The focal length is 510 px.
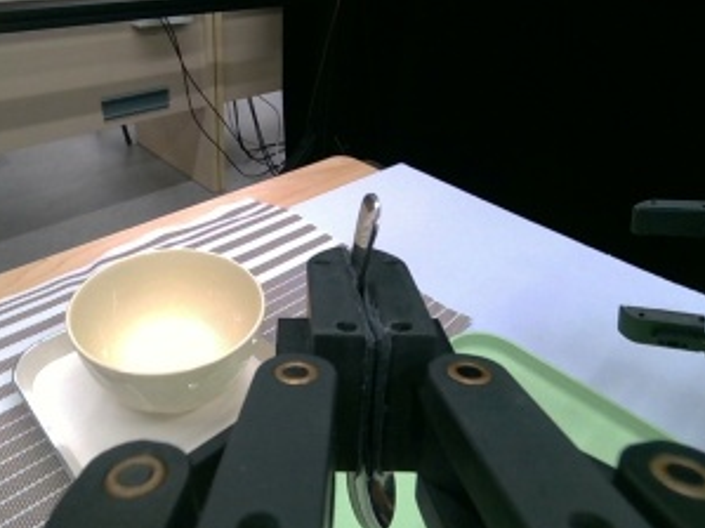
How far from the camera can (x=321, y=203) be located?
0.576 m

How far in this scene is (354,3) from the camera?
137.7 centimetres

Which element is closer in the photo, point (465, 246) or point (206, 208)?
point (465, 246)

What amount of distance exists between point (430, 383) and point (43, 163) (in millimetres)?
2106

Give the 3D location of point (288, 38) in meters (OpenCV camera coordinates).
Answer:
(-0.178, -0.620, 1.390)

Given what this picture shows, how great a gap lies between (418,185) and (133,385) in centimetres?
45.0

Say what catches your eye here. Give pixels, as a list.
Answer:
- spoon (366, 234)

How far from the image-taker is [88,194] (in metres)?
1.654

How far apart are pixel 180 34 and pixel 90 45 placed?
0.262 metres

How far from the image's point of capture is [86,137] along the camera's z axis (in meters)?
2.009

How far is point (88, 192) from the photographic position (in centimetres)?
166.4

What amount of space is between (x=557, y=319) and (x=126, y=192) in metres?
1.591

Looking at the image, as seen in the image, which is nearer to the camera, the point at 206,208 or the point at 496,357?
the point at 496,357

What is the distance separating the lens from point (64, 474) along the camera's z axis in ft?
0.919

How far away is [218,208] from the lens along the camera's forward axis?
1.847 ft

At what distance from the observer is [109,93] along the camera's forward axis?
133.7 centimetres

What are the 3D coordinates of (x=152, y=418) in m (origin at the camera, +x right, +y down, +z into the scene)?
(-0.130, 0.100, 0.318)

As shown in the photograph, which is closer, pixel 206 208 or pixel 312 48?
pixel 206 208
